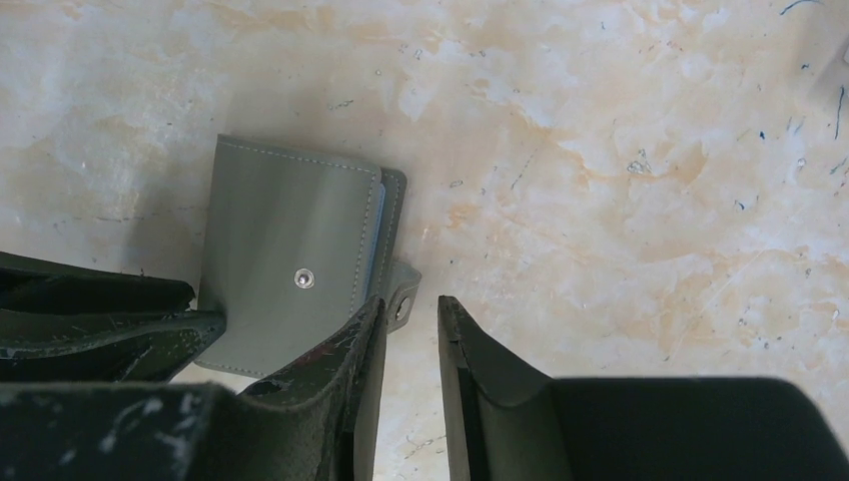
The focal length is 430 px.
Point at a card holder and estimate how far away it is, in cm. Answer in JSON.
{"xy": [304, 205], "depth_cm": 17.8}
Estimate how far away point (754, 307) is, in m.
0.22
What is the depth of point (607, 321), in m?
0.22
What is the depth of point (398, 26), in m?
0.19
